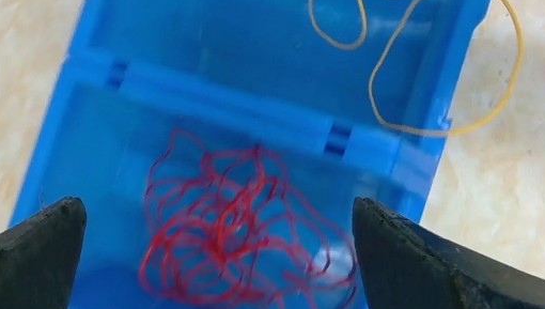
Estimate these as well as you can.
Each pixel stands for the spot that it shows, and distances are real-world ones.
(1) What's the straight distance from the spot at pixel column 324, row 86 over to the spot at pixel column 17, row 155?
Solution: 272 mm
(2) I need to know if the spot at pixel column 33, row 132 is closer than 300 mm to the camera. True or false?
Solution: false
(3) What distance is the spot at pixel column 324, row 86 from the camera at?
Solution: 370 mm
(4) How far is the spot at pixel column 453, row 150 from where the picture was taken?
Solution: 363 mm
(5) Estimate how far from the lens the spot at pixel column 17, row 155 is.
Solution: 385 mm
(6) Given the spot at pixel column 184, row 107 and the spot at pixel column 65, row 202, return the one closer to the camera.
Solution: the spot at pixel column 65, row 202
